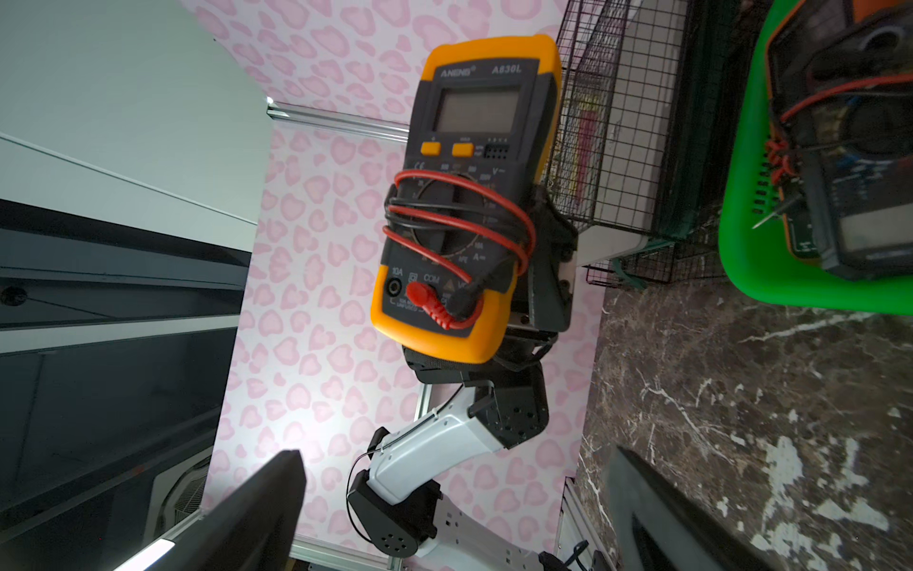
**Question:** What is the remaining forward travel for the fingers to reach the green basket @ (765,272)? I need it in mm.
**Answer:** 158

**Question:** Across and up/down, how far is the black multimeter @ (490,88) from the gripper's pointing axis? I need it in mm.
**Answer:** right 16, then up 98

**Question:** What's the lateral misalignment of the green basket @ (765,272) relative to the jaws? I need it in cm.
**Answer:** right 23.3

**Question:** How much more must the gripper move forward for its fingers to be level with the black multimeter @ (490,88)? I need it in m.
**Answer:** 0.106

